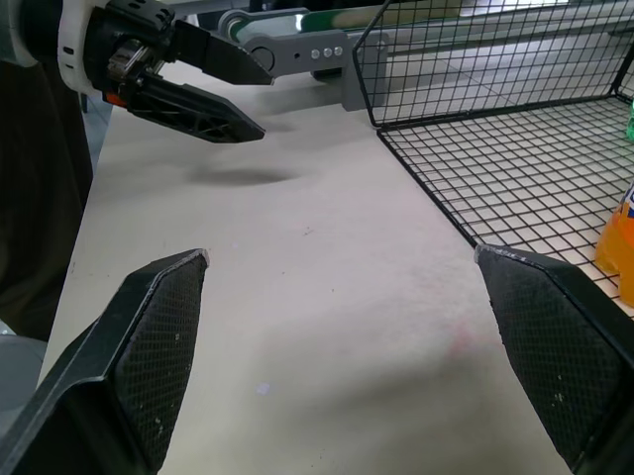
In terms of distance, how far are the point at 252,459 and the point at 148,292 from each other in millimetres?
91

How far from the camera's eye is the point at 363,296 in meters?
0.189

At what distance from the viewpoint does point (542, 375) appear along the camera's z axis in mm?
75

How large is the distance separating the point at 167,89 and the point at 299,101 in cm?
18.9

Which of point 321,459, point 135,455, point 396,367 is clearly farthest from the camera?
point 396,367

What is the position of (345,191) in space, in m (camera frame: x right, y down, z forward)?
(0.023, -0.030, 0.259)

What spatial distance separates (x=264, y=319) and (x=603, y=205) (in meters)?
0.220

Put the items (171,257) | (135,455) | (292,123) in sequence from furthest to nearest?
(292,123) → (171,257) → (135,455)

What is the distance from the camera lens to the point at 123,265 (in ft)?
0.707

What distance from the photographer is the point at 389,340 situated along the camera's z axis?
0.168 metres

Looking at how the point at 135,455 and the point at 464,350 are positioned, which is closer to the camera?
the point at 135,455

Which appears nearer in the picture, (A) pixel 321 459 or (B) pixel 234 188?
(A) pixel 321 459

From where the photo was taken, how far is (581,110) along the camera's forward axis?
13.59 inches

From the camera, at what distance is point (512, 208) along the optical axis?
240 mm

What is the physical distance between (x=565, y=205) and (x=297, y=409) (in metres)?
0.206

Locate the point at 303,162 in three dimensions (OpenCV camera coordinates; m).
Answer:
(-0.006, -0.055, 0.291)

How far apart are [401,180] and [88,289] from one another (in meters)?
0.201

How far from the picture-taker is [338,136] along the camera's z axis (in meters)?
0.323

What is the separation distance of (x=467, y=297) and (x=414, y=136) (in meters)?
0.173

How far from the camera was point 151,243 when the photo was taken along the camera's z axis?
0.749 feet

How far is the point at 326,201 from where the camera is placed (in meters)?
0.252

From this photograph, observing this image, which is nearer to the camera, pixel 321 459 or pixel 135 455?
pixel 135 455

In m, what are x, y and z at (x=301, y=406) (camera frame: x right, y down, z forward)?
(-0.004, 0.064, 0.146)
